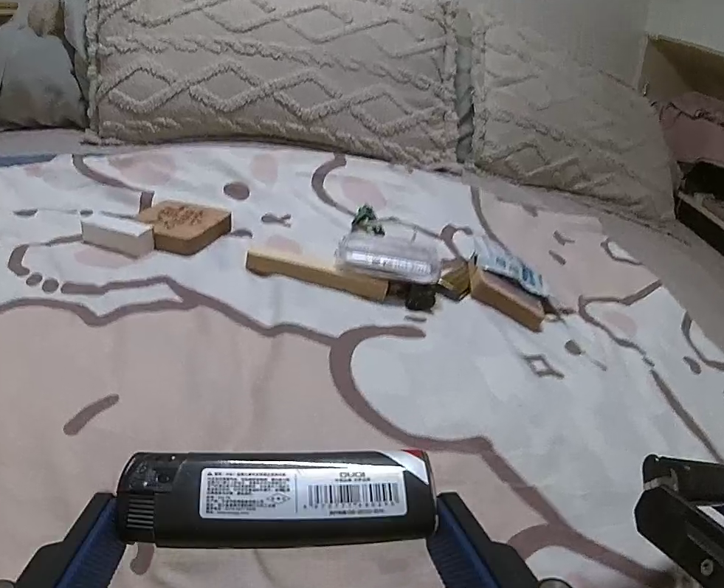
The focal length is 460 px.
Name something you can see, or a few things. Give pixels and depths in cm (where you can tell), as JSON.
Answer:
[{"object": "white box", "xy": [116, 233], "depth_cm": 30.4}, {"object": "cork coaster", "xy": [189, 224], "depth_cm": 33.3}, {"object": "clear case", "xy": [388, 257]}, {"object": "white barcode label", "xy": [277, 499], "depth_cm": 9.6}]

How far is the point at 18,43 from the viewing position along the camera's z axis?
1.838ft

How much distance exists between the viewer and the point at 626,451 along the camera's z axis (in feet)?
0.752

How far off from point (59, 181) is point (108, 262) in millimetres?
178

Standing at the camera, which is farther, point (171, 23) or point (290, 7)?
point (290, 7)

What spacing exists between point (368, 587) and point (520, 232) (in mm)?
456

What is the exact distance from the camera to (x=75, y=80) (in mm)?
641

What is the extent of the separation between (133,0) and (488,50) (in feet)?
2.154

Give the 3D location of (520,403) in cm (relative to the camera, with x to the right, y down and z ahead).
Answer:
(9.2, 5.8, 24.2)

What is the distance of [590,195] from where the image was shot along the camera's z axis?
0.942 metres

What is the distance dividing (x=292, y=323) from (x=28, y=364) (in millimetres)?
151

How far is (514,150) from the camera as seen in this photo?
851 mm

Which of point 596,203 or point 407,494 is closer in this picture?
point 407,494

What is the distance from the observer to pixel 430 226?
45.0cm

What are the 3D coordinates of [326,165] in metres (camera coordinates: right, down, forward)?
(-0.033, -0.136, 0.465)

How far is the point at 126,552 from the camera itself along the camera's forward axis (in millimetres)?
121

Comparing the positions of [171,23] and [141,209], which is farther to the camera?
[171,23]

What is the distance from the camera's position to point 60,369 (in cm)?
18.9
